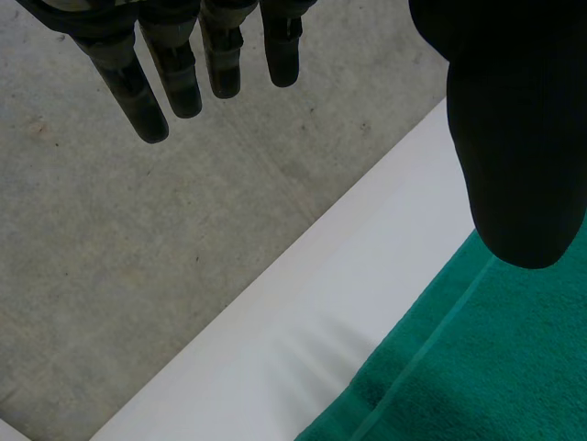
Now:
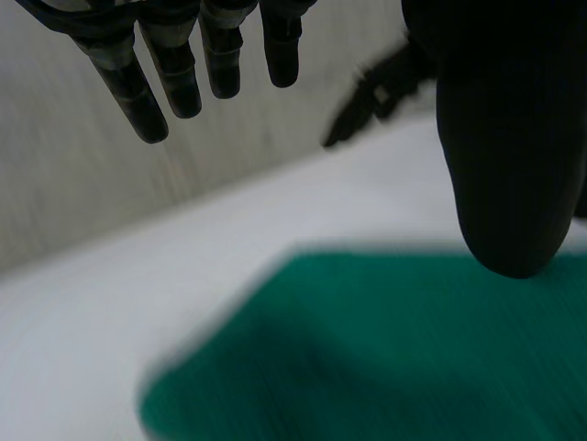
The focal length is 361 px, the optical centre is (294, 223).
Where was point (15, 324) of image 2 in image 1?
[246, 368]
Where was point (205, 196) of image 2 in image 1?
[331, 204]
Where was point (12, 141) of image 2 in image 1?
[163, 215]
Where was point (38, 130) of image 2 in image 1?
[178, 197]
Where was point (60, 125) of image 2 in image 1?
[194, 186]
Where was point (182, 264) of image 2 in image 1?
[369, 264]
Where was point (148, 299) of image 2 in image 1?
[366, 304]
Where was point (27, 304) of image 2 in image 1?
[241, 349]
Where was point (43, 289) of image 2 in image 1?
[244, 333]
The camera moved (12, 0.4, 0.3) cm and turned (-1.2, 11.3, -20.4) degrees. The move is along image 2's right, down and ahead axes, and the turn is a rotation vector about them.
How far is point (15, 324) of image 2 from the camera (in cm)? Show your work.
In image 1: (246, 368)
Lens distortion: small
Without the rotation = (246, 368) rotated by (1.2, -11.3, 20.4) degrees = (123, 328)
Shift in x = 123 − 15 = 108 px
Pixels from centre = 123 − 294 = -171 px
Depth = (focal length × move right − pixels from centre × move ahead) / shift = (361 × 12 − (-171) × 0.3) / 108 = (4332 − (-51.3)) / 108 = 4383.3 / 108 = 40.6 cm
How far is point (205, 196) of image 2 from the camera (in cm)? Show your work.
In image 1: (331, 204)
Lens distortion: small
Without the rotation = (331, 204) rotated by (1.2, -11.3, 20.4) degrees = (267, 198)
Shift in x = 267 − 205 = 62 px
Pixels from centre = 267 − 294 = -27 px
Depth = (focal length × move right − pixels from centre × move ahead) / shift = (361 × 12 − (-27) × 0.3) / 62 = (4332 − (-8.1)) / 62 = 4340.1 / 62 = 70.0 cm
